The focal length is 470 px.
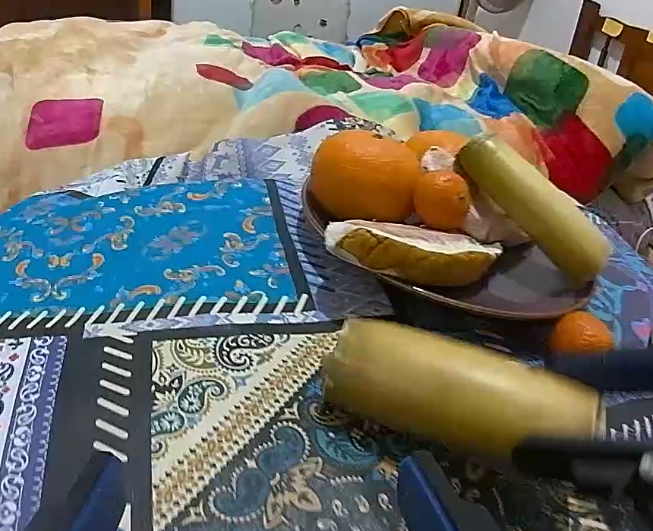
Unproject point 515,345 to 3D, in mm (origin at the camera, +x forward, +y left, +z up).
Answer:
(230, -100, -38)

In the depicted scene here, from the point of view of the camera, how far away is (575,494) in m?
0.158

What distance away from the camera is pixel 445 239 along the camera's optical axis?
23.5 cm

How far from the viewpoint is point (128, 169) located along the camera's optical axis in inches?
16.71

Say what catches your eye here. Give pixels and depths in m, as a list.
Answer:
- pomelo peel (413, 247): 0.211 m
- dark plate (512, 295): 0.252 m
- loose orange (579, 333): 0.205 m
- heaped patchwork blanket (187, 98): 0.523 m

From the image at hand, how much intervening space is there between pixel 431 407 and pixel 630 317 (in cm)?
21.9

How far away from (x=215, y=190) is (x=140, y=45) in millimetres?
597

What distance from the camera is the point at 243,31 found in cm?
187.9

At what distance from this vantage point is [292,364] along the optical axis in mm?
197

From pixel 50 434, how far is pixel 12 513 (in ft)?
0.120

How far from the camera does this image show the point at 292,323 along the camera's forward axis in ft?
0.717

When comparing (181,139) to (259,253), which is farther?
(181,139)

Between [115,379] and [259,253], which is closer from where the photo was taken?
[115,379]

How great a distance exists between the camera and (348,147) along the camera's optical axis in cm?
25.8

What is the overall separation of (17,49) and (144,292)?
579 mm

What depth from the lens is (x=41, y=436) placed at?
14.5 centimetres

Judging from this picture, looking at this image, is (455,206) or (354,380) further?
(455,206)

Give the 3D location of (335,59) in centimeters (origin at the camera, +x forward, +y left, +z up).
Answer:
(96.8, -3.1, 45.8)
